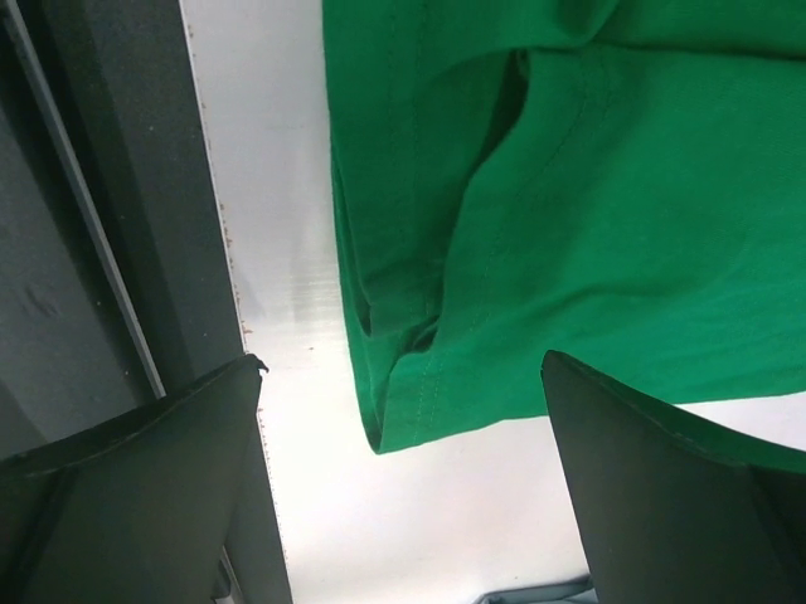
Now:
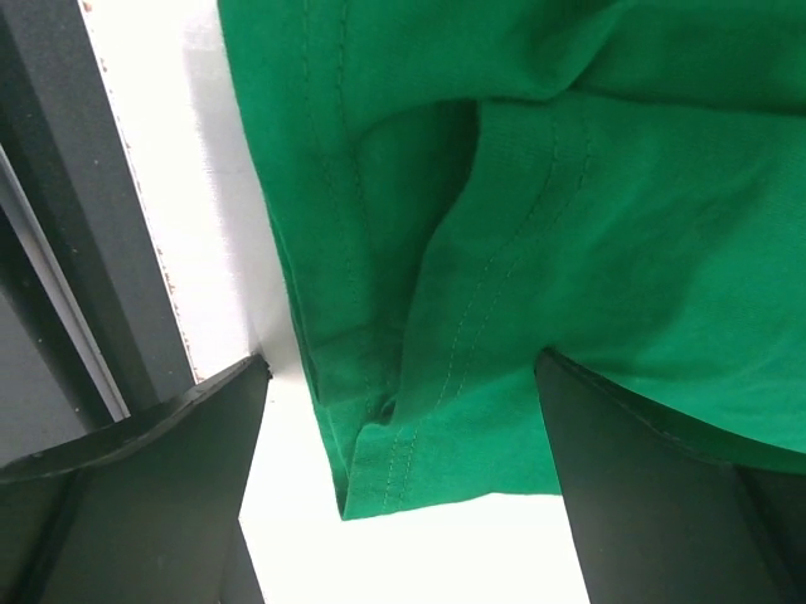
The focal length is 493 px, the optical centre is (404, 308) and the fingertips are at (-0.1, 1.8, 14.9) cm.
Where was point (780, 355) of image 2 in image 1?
[743, 262]
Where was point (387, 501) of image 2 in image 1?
[417, 431]
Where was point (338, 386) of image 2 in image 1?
[387, 317]
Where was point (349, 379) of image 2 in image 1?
[397, 310]
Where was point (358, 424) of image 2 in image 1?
[392, 360]
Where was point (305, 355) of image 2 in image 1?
[353, 295]
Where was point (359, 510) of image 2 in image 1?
[393, 442]
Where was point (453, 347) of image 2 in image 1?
[485, 275]
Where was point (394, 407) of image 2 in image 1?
[435, 333]
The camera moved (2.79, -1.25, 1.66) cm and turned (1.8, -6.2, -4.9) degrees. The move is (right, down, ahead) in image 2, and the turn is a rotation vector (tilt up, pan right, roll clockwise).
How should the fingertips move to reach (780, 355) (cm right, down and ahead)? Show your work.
Match in image 1: (743, 262)
Lens distortion: small
Corrected for the turn = (743, 262) rotated by (-1.8, 6.2, 4.9) degrees = (830, 308)
Parallax in x = 830 - 780 = 50 px
Pixels from centre = 830 - 404 = 426 px
Depth = (focal length · move right - pixels from centre · move ahead) / parallax = (493 · 2.79 - 426 · 1.66) / 50 = (1375.47 - 707.16) / 50 = 668.31 / 50 = 13.4 cm
Right of the camera = (x - centre x) · depth / focal length = (780 - 404) · 13.4 / 493 = 10.2 cm
Down from the camera = (y - centre y) · depth / focal length = (355 - 308) · 13.4 / 493 = 1.3 cm
Offset = (right, down, depth) - fingertips = (10.2, 1.3, 13.4) - (-0.1, 1.8, 14.9) = (10.3, -0.5, -1.5) cm
Would the fingertips close on that exact spot? no
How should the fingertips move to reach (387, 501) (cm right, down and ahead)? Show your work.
Match in image 1: (417, 431)
Lens distortion: small
Corrected for the turn = (417, 431) rotated by (-1.8, 6.2, 4.9) degrees = (460, 452)
Parallax in x = 460 - 387 = 73 px
Pixels from centre = 460 - 404 = 56 px
Depth = (focal length · move right - pixels from centre · move ahead) / parallax = (493 · 2.79 - 56 · 1.66) / 73 = (1375.47 - 92.96) / 73 = 1282.51 / 73 = 17.6 cm
Right of the camera = (x - centre x) · depth / focal length = (387 - 404) · 17.6 / 493 = -0.6 cm
Down from the camera = (y - centre y) · depth / focal length = (501 - 308) · 17.6 / 493 = 6.9 cm
Offset = (right, down, depth) - fingertips = (-0.6, 6.9, 17.6) - (-0.1, 1.8, 14.9) = (-0.5, 5.1, 2.7) cm
Would the fingertips close on that exact spot? no
